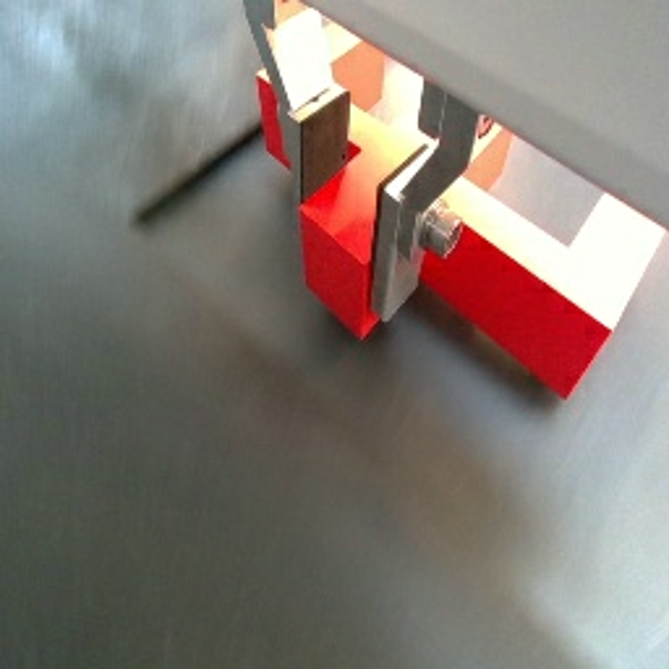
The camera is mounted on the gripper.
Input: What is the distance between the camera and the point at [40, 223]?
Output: The distance from the camera to the point at [40, 223] is 17.9cm.
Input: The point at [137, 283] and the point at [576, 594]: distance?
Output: The distance separating the point at [137, 283] and the point at [576, 594] is roughly 18.2cm.
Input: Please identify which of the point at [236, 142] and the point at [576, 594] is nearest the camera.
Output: Comparing how far the point at [236, 142] and the point at [576, 594] are from the camera, the nearer is the point at [576, 594].
